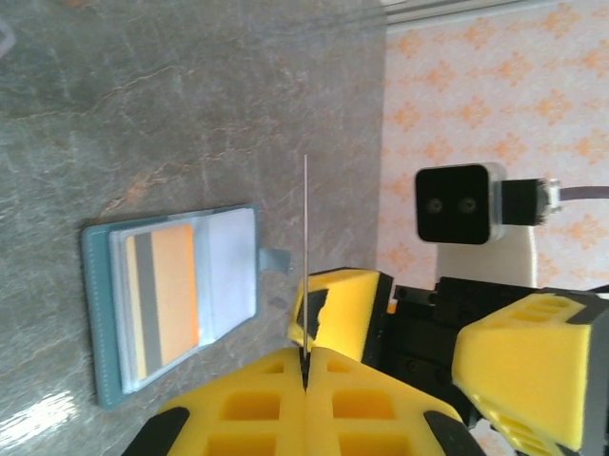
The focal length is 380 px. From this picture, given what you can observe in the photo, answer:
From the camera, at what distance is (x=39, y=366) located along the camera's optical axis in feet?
0.58

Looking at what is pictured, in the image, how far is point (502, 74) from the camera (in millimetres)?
671

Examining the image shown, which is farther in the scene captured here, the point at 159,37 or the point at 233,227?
the point at 233,227

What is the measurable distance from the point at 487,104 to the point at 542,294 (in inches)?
25.51

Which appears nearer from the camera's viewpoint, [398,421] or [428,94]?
[398,421]

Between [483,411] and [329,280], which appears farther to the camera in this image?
[329,280]

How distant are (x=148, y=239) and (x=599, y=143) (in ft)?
2.35

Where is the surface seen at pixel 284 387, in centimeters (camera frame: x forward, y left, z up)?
(7.1, 0.3, -3.0)

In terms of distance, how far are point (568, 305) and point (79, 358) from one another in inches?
8.86

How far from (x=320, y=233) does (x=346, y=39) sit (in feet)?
0.90

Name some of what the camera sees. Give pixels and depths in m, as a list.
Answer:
- orange card (171,294): 0.238 m

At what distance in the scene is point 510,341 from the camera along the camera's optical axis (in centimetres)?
10.5

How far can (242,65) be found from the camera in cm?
30.5

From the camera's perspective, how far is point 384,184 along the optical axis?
77.3cm

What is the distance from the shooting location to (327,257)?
0.50 meters

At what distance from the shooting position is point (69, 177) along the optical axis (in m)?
0.19

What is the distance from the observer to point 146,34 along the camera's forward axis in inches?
8.67

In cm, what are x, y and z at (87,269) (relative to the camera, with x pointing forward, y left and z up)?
(19.2, 11.0, -2.1)
